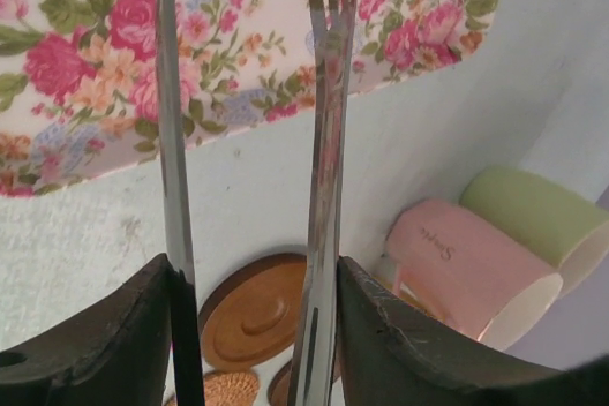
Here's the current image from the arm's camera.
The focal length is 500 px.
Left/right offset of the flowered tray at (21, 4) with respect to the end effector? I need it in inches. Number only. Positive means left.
3.4
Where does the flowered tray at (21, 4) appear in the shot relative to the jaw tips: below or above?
above
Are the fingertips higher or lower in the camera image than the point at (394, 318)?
higher
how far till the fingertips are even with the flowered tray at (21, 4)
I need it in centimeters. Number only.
9.3
